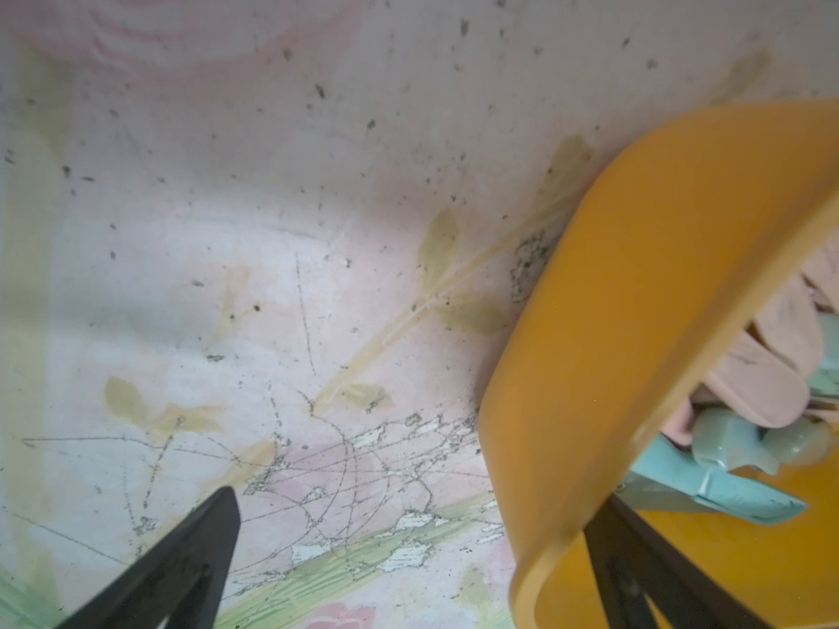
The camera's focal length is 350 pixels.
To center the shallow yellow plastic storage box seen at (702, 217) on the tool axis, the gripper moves 5 centimeters to the right and 7 centimeters up.
